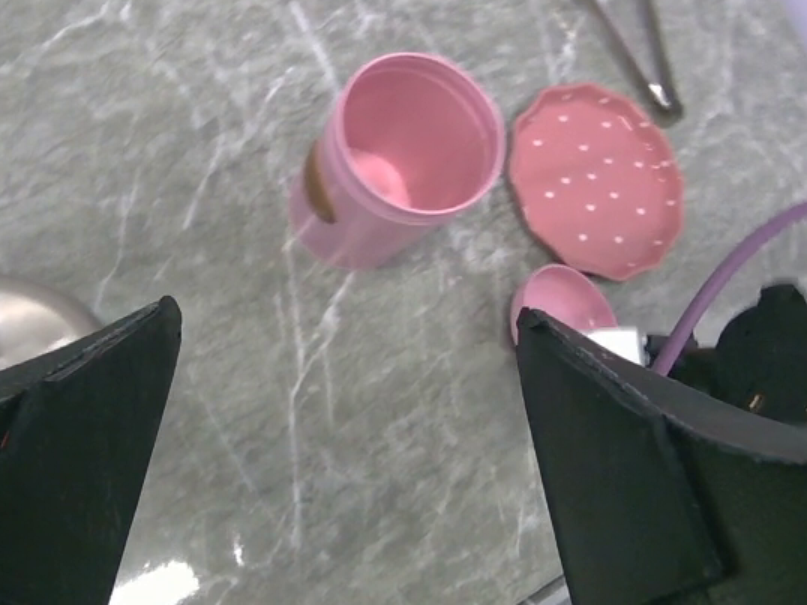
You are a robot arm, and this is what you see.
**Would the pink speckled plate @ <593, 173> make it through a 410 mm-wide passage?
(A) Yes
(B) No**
A

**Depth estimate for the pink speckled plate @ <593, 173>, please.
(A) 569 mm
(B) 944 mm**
A

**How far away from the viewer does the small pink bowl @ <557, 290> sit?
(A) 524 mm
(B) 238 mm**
A

